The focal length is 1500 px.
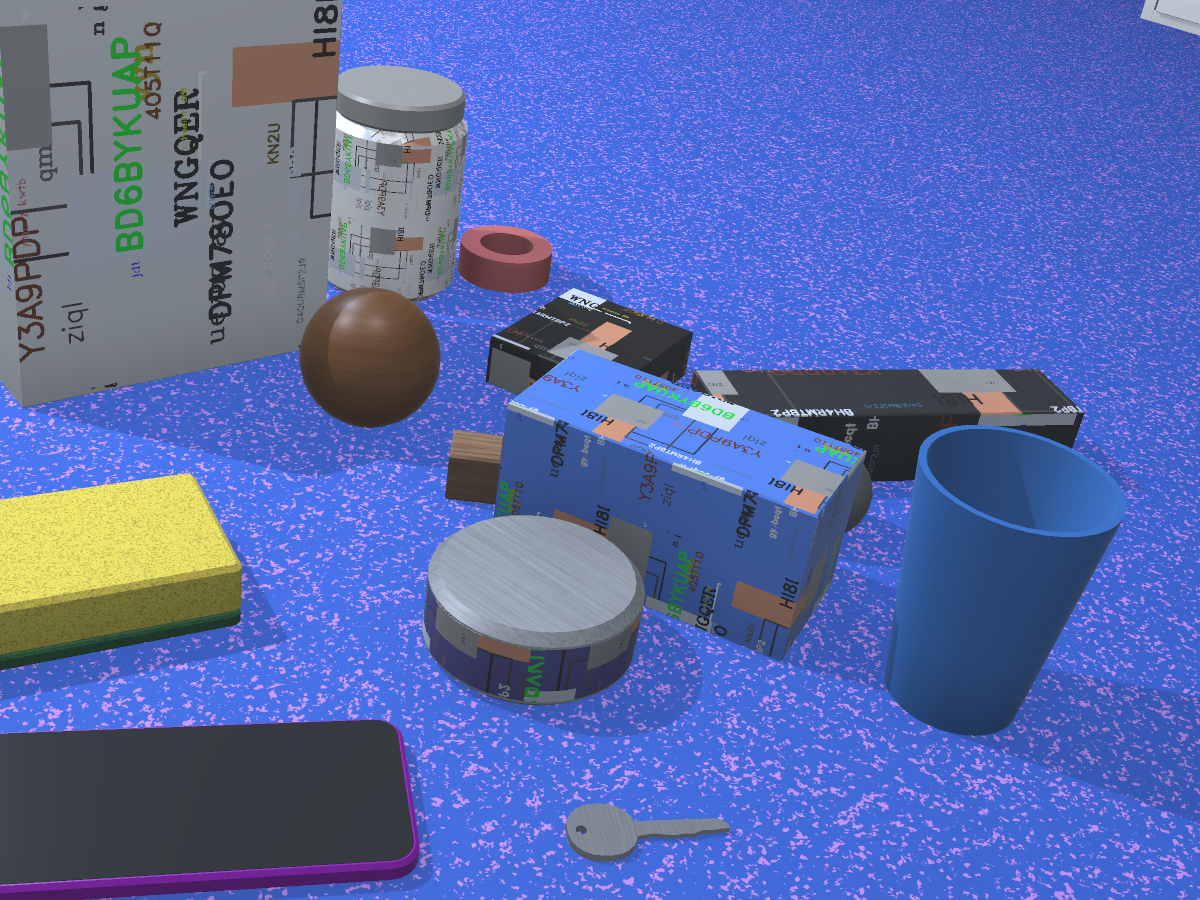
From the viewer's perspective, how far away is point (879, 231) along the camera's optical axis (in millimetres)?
1051

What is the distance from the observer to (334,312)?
0.690 metres

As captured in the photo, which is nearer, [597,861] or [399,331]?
[597,861]

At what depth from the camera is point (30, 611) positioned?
1.749ft

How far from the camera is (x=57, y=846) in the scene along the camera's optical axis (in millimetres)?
465

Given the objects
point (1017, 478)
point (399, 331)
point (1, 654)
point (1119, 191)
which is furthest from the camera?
point (1119, 191)

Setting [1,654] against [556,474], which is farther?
[556,474]

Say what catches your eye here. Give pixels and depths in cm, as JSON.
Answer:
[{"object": "block", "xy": [474, 467], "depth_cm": 67.0}, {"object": "ball", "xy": [369, 357], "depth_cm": 68.1}]

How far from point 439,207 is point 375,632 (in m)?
0.308

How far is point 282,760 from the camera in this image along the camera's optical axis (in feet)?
1.675

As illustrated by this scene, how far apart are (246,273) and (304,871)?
1.158 feet

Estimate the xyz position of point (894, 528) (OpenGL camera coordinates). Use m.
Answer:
(0.140, -0.037, -0.713)

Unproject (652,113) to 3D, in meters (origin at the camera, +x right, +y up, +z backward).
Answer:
(0.042, 0.272, -1.208)

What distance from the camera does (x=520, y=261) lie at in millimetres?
871

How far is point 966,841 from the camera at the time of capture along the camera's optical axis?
53.6 cm

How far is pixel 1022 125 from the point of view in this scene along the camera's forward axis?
1.329m

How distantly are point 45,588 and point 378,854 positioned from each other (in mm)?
163

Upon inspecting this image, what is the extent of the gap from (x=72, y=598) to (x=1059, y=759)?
1.239 ft
